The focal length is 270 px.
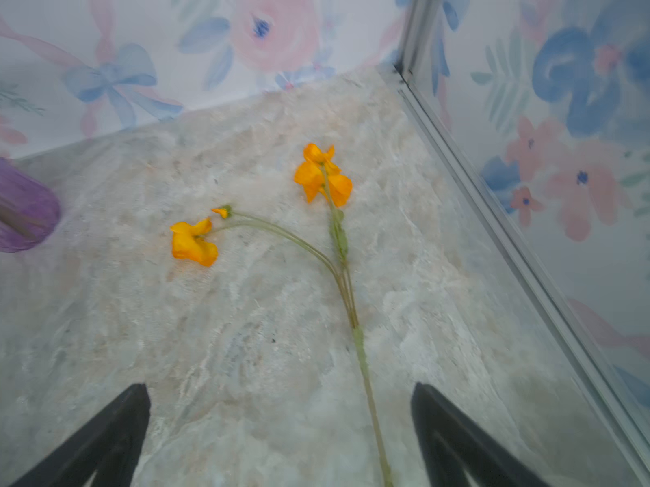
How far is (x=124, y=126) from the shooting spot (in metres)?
0.449

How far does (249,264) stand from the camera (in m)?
0.329

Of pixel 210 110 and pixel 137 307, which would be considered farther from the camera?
pixel 210 110

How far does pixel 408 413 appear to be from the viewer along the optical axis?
0.271m

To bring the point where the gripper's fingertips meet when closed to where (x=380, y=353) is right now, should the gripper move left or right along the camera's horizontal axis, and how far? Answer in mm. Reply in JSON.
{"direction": "right", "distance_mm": 70}

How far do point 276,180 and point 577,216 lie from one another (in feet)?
1.132

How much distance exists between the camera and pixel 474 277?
13.17 inches

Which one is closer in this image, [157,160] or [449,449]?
[449,449]

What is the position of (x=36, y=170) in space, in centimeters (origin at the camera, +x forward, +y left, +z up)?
(38.6, 48.8, 11.8)

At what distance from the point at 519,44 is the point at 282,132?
0.994 feet

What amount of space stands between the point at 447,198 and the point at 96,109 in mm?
573

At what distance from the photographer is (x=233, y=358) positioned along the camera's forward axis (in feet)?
0.921

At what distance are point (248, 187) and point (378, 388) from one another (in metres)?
0.285

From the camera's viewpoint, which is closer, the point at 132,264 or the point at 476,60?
the point at 132,264

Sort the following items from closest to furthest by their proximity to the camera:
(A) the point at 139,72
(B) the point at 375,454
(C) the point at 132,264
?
(B) the point at 375,454, (C) the point at 132,264, (A) the point at 139,72

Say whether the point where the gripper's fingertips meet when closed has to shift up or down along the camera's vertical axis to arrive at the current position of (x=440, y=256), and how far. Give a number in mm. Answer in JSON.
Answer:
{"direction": "up", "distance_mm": 36}

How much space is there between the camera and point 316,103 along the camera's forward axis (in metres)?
0.460

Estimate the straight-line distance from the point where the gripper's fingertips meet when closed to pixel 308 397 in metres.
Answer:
0.200

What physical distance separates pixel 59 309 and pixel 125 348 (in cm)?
11.0

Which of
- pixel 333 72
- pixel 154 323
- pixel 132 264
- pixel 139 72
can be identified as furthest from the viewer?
pixel 333 72

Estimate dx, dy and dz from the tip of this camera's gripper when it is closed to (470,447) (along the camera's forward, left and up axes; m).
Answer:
(-0.018, -0.052, 0.003)

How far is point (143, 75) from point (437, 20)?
47.5 cm

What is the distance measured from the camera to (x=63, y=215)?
0.350 metres

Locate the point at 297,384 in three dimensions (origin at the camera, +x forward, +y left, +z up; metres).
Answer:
(0.275, 0.031, -0.133)

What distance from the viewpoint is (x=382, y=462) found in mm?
253

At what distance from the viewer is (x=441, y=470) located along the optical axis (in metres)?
0.087

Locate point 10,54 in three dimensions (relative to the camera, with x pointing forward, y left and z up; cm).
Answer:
(31.8, 44.7, 25.6)
